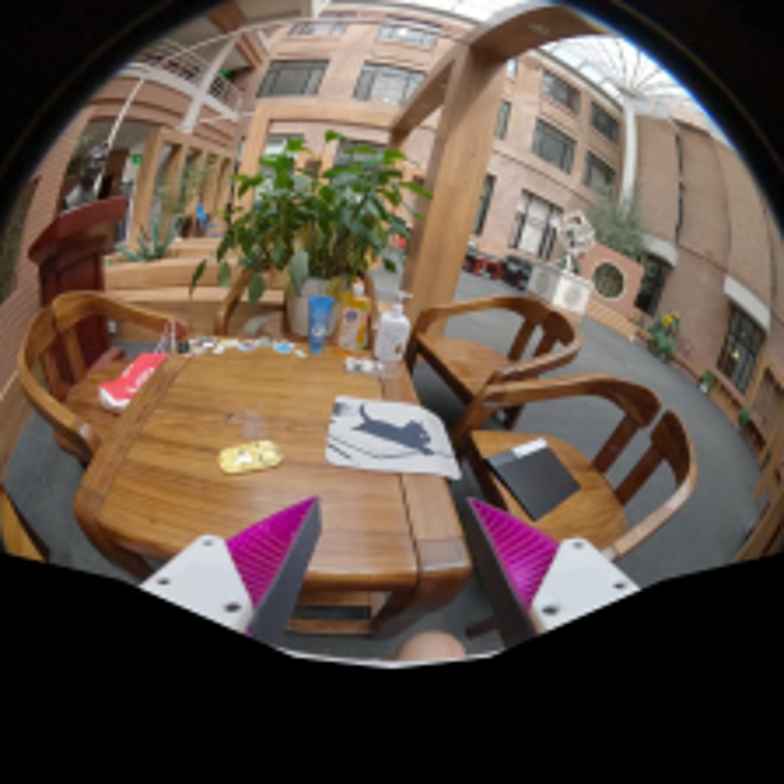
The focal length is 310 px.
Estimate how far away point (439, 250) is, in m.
1.726
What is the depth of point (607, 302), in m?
6.659
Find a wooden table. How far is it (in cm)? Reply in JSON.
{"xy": [211, 491], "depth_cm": 39.5}
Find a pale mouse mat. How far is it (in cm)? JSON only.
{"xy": [386, 439], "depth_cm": 59.1}
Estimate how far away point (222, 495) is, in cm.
39.6
